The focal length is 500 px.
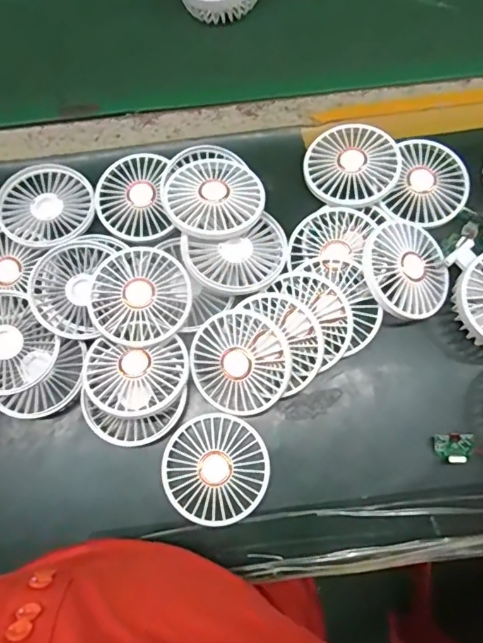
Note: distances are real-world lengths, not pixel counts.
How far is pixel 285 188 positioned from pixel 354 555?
12.69 inches

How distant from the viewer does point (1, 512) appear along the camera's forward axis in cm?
43.1

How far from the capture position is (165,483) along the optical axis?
1.377 feet

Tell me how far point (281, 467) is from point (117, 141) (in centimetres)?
34.6

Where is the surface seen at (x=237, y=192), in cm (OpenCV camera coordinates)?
(-0.3, -11.4, 44.0)

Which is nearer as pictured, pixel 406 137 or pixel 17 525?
pixel 17 525

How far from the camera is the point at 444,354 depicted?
0.443 metres

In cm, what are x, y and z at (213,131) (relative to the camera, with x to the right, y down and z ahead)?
(-2.8, -18.9, 49.3)

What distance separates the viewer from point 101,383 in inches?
16.66

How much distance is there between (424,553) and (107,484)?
0.266m

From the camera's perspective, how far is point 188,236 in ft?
1.411

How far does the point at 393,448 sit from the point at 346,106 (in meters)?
0.328

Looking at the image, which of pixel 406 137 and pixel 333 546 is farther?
pixel 406 137

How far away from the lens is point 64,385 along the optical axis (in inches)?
17.75

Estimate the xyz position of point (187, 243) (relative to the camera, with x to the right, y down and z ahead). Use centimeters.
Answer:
(-4.7, -6.8, 43.3)

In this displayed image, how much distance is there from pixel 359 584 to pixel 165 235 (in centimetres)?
82.8

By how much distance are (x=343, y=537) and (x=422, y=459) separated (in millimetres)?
92

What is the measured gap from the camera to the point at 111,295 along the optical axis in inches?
17.24

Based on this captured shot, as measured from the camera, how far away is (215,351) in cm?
43.8

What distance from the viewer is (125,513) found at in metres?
0.426
